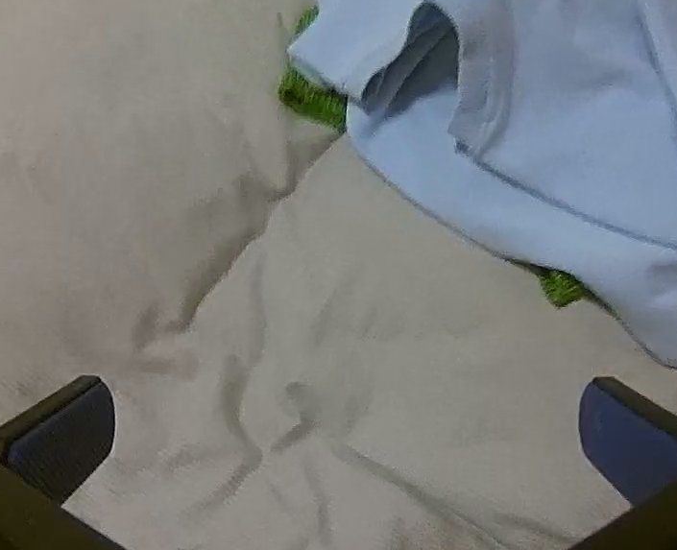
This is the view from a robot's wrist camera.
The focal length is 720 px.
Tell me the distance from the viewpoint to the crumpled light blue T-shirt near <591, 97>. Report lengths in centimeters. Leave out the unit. 39.1
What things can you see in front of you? I can see a light blue garment, a green knitted-looking item partly under it, a wrinkled beige cloth surface, and my two gripper fingers.
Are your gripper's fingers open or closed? The gripper's fingers are spread open.
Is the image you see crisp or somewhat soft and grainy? The image is somewhat soft and grainy.
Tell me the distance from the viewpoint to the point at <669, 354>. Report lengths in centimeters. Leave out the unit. 38.4
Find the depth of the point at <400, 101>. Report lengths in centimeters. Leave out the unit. 44.1
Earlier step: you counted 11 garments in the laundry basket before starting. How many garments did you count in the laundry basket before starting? 11 garments
